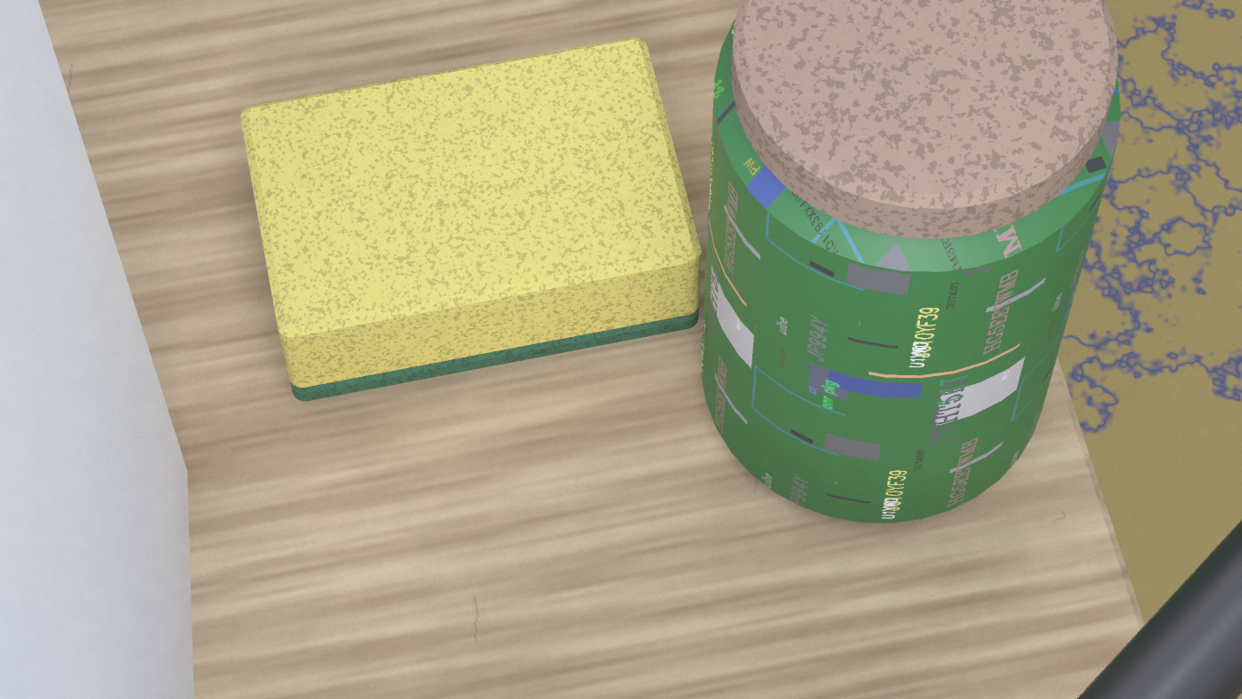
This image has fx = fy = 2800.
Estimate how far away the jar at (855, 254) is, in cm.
58.7
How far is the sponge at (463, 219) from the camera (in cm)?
64.7
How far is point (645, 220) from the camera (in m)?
0.65
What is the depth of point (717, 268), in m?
0.60
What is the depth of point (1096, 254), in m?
1.55
